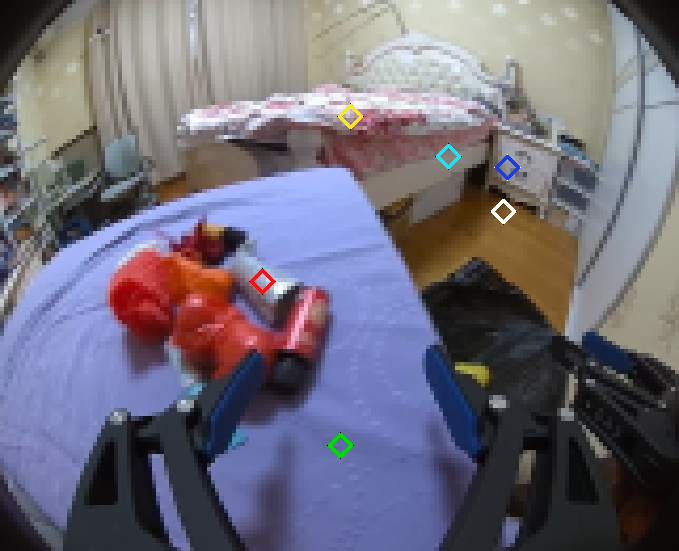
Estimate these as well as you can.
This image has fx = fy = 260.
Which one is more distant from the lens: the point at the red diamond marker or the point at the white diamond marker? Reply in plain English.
The point at the white diamond marker, it's more distant.
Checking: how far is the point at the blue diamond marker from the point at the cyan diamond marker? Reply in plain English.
72.2 cm or so.
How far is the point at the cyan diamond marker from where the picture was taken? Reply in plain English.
Roughly 114.7 cm from the viewpoint.
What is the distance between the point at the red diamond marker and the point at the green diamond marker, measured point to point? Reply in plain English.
approx 12.1 cm
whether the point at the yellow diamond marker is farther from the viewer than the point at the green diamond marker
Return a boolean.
True
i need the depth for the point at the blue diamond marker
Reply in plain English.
144.2 cm or so.
